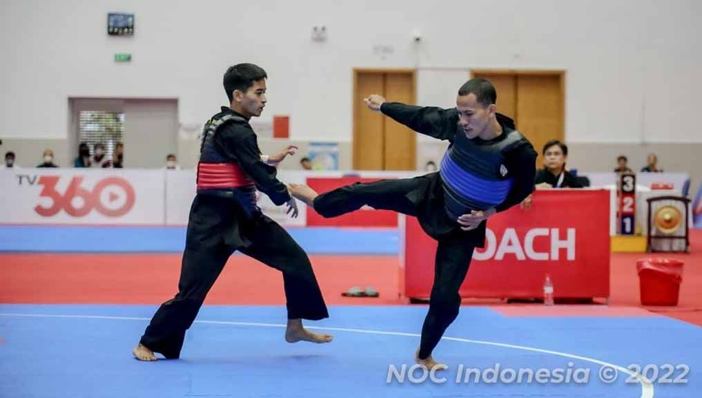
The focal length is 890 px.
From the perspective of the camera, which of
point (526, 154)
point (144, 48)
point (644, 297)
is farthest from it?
point (144, 48)

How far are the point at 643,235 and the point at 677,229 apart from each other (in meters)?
0.58

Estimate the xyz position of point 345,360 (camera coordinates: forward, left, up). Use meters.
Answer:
(6.00, 0.04, -1.09)

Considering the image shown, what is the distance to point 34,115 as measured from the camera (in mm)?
25422

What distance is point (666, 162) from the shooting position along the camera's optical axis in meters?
26.0

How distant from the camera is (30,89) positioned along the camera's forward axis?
25375 mm

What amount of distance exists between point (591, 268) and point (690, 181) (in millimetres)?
18534

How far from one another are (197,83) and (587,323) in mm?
19244

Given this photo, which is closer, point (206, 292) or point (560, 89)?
point (206, 292)

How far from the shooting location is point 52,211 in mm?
19688

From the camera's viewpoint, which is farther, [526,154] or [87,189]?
[87,189]

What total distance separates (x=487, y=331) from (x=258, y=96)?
2.83m

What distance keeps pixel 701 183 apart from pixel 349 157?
996 centimetres

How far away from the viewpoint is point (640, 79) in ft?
85.1

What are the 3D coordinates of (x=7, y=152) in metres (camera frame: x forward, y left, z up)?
(24.92, 9.63, 1.31)

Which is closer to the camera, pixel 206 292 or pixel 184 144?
pixel 206 292

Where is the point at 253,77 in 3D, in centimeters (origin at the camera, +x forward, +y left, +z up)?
(593, 65, 81)

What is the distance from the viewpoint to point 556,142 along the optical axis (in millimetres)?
9570

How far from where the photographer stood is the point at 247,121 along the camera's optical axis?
596 cm

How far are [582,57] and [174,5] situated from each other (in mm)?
11806

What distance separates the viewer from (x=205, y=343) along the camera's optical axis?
666 centimetres

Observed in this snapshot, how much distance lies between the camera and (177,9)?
25219mm

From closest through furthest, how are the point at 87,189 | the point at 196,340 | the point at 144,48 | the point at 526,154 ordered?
the point at 526,154, the point at 196,340, the point at 87,189, the point at 144,48
